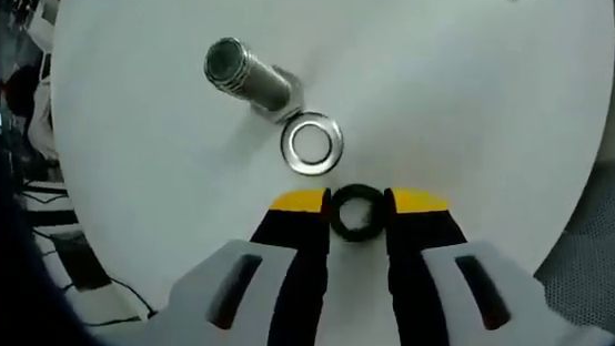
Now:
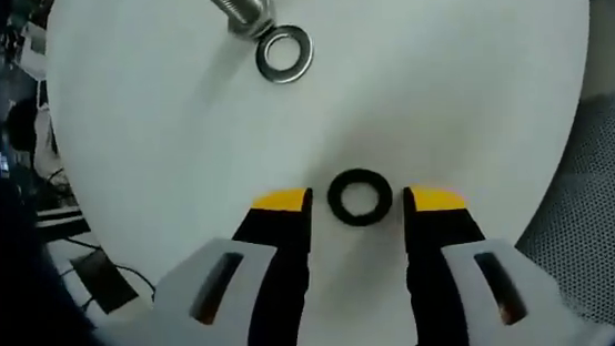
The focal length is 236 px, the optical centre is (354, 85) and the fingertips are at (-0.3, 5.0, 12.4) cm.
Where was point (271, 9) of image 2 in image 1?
[299, 92]
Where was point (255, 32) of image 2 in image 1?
[281, 118]
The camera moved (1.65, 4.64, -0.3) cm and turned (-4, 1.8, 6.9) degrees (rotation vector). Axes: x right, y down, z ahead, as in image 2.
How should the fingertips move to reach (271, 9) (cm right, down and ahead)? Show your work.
In image 1: (299, 92)
Lens distortion: too large to triangulate
Depth ≈ 13.6 cm
Right of the camera ≈ -5.2 cm
Down from the camera ≈ -4.8 cm
From the fingertips = (right, down, depth) − fingertips = (-5.2, -4.8, 13.6) − (-0.3, 5.0, 12.4) = (-4.9, -9.8, 1.2) cm
Between the fingers? no
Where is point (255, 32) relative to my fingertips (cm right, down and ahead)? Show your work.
In image 1: (281, 118)
Lens distortion: too large to triangulate
Depth ≈ 13.2 cm
Right of the camera ≈ -6.0 cm
Down from the camera ≈ -3.2 cm
From the fingertips = (right, down, depth) − fingertips = (-6.0, -3.2, 13.2) − (-0.3, 5.0, 12.4) = (-5.7, -8.2, 0.8) cm
Between the fingers? no
